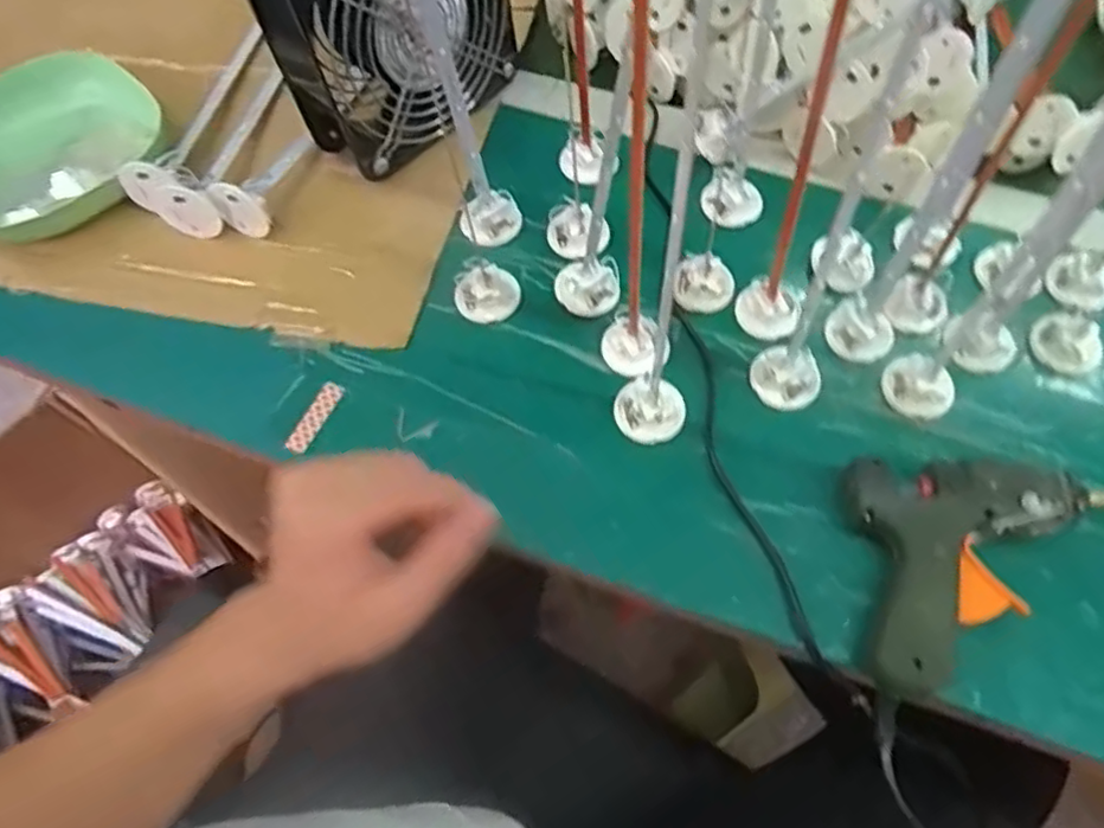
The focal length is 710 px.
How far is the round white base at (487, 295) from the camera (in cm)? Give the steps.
Endpoints: (453, 291), (521, 291)
Actual size: about 4.1 cm
Size in pixels = 521 - 453 = 68 px
Distance = focal length * actual size / size in pixels = 710 * 4.1 / 68 = 42.8 cm
